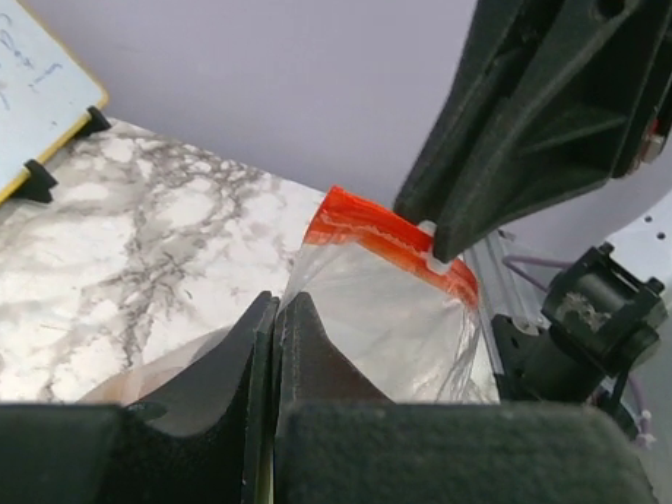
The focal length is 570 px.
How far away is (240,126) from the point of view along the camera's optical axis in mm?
723

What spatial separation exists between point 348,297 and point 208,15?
0.59m

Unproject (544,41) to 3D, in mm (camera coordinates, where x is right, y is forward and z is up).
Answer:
(58, 160, 59)

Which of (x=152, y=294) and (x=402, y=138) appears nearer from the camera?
(x=152, y=294)

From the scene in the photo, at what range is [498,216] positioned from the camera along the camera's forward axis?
180 mm

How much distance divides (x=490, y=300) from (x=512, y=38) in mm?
520

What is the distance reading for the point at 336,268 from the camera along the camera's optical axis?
0.505ft

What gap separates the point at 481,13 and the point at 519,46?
1.5 cm

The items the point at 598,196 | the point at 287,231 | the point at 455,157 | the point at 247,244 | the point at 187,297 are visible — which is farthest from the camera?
the point at 598,196

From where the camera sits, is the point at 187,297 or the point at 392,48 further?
the point at 392,48

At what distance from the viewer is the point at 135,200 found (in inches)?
22.29

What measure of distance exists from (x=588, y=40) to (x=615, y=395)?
406mm

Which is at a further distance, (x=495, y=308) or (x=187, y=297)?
(x=495, y=308)

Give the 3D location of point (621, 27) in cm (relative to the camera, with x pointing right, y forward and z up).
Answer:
(8.6, 17.3, 6.8)

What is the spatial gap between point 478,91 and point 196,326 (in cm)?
34.9

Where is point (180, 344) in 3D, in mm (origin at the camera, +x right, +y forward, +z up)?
(-120, 438, -71)

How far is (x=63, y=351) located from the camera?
39.2 cm

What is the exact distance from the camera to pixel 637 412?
57.9 cm

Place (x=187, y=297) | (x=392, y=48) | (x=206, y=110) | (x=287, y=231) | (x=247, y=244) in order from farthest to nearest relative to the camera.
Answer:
(x=206, y=110), (x=392, y=48), (x=287, y=231), (x=247, y=244), (x=187, y=297)

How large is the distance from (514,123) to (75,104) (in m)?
0.57

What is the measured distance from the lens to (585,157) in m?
0.20

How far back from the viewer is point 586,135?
0.18m

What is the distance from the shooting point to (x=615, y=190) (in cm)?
76.2
